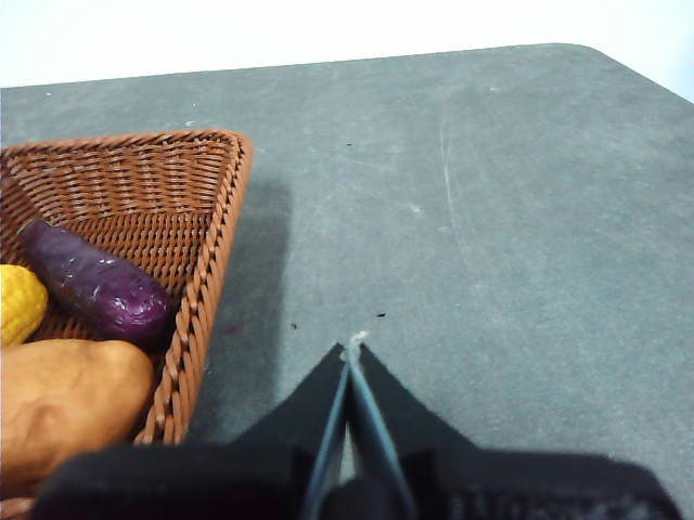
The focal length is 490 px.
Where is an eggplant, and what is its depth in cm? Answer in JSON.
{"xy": [98, 286], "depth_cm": 24.4}
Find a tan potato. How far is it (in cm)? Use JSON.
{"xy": [76, 394], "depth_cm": 18.1}
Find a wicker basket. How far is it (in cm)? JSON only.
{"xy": [153, 197], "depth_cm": 36.9}
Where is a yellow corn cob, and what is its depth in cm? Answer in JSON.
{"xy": [25, 295], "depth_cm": 25.4}
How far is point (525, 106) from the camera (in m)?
0.54
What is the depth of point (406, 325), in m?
0.29
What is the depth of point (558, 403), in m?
0.24
